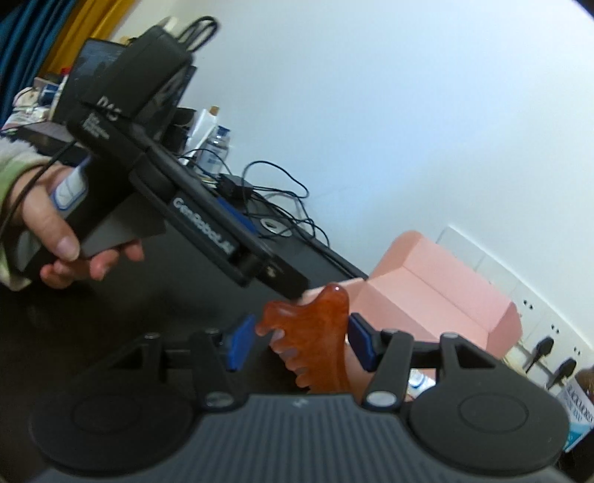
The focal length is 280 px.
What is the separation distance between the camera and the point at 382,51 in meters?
0.49

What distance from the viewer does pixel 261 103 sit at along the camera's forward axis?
2.188 feet

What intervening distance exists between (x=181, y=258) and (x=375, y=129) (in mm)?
462

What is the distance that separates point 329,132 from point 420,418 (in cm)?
61.7

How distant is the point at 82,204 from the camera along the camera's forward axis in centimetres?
13.1

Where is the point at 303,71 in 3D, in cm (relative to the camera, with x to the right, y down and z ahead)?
(1.4, -47.0, 59.5)

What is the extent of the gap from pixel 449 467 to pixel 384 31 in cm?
74.5

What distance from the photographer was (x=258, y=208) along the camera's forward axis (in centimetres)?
56.8

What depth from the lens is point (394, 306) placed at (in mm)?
306

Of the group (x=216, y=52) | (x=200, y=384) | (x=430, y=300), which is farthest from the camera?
(x=216, y=52)

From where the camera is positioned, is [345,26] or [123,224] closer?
[123,224]

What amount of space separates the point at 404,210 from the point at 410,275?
0.17 m

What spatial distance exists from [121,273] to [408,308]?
312mm

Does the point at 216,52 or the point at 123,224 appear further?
the point at 216,52

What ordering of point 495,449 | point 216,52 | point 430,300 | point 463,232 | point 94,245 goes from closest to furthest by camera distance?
point 495,449 < point 94,245 < point 430,300 < point 463,232 < point 216,52

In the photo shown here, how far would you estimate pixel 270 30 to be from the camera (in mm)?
631

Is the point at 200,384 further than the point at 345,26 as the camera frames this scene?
No

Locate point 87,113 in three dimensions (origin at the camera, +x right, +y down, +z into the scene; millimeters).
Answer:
(-124, -83, 110)

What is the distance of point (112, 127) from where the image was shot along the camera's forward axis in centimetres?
11.8

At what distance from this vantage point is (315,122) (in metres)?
0.59

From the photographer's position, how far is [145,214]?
0.15 metres

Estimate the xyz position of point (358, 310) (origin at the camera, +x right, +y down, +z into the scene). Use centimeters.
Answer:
(7.5, 6.9, 33.0)

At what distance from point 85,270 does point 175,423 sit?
6.81 inches
